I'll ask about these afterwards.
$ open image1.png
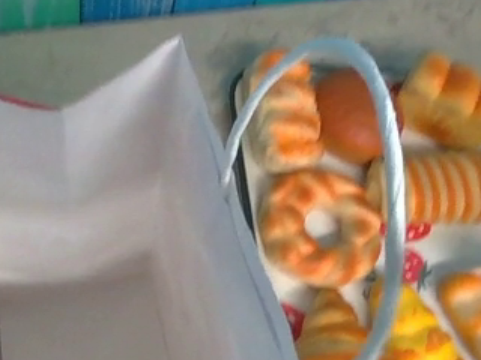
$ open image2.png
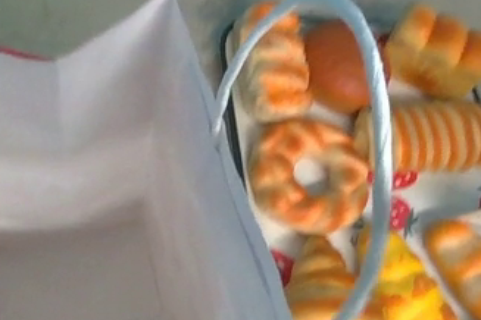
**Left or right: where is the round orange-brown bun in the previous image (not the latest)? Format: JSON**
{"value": "right"}

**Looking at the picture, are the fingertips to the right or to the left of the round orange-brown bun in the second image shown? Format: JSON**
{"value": "left"}

